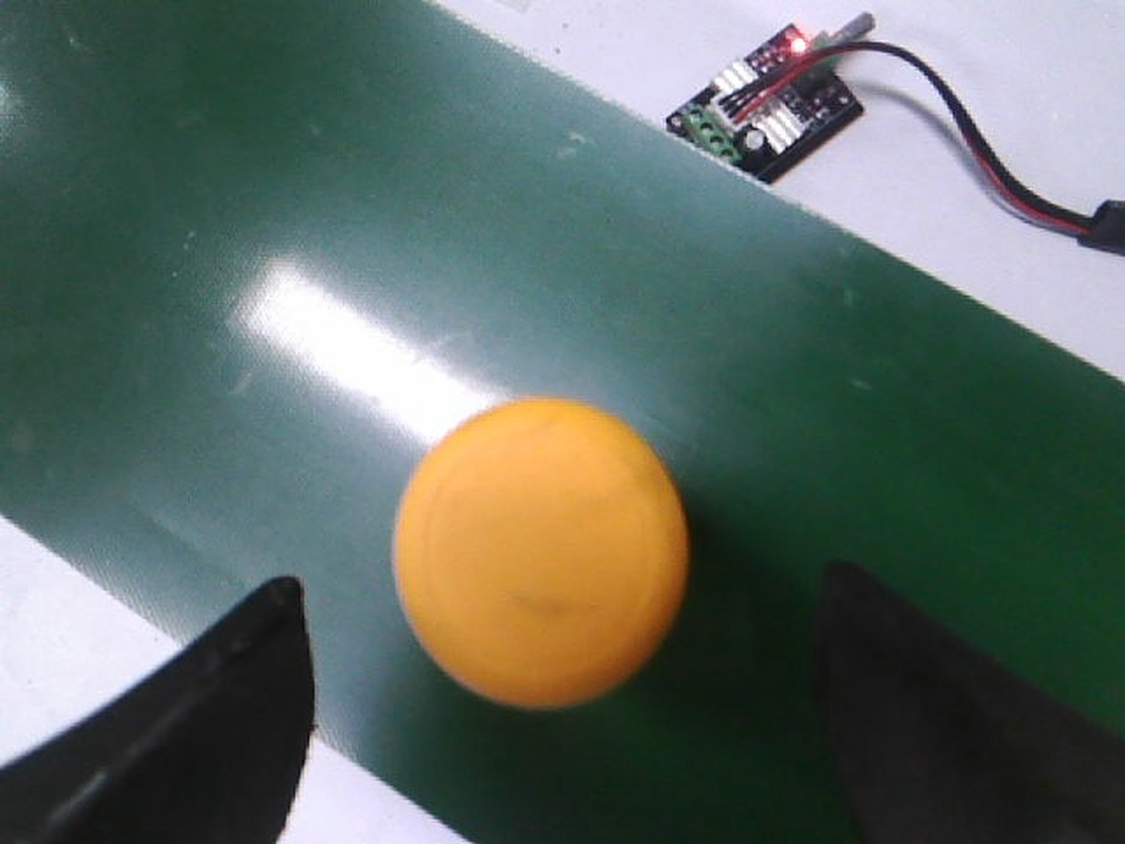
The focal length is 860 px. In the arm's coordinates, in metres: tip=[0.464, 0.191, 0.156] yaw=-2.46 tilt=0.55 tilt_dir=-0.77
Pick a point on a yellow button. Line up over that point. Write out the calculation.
Yellow button: at (540, 535)
Where the gripper would land: (579, 639)
Gap right in the image ≈ -0.006 m
Gap up in the image ≈ 0.014 m
Image right, in the arm's axes = (cos(yaw), sin(yaw)) = (cos(-2.46), sin(-2.46)) = (-0.777, -0.630)
Image up, in the arm's axes = (-sin(yaw), cos(yaw)) = (0.630, -0.777)
Move = gap right × image right + gap up × image up = -0.006 × (-0.777, -0.630) + 0.014 × (0.630, -0.777) = (0.013, -0.007) m
New position = tip + move = (0.464, 0.191) + (0.013, -0.007) = (0.477, 0.184) m
Length of the move = √(0.013² + (-0.007)²) = 0.015 m
Lined up to begin with (within 0.02 m)? 0.015 < 0.02, so yes
